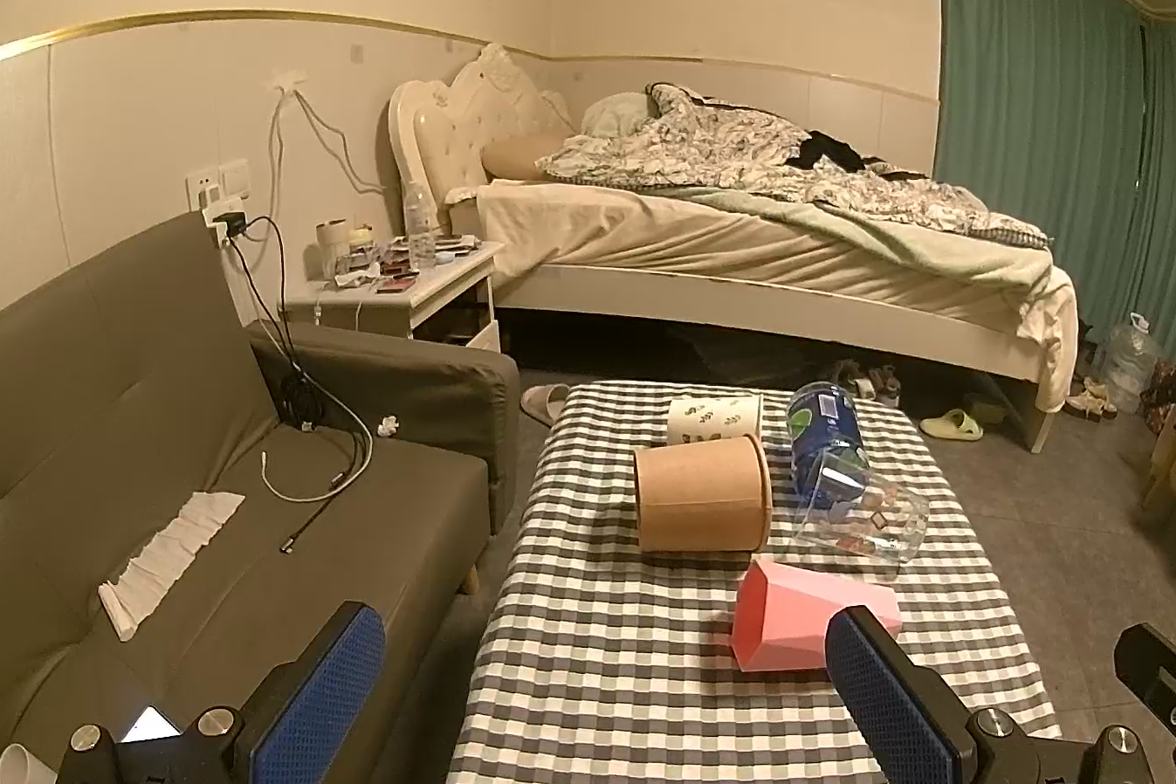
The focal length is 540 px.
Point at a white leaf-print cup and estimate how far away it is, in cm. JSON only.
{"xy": [716, 417], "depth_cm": 44.3}
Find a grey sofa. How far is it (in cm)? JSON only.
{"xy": [144, 470], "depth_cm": 61.9}
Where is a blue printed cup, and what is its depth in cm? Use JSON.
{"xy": [825, 426], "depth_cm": 42.1}
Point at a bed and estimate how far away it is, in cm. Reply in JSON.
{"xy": [755, 243], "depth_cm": 130.3}
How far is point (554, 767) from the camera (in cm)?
25.7
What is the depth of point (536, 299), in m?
1.503
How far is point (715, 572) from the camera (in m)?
0.378
